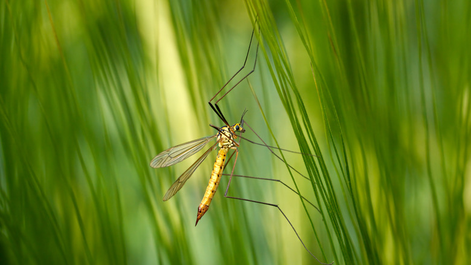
the crane fly at (192, 149) range from camera	3.3 in
camera depth of pixel (465, 126)	2.4 in
range to pixel (410, 183)	2.5 in
depth at pixel (302, 82)	2.8 in
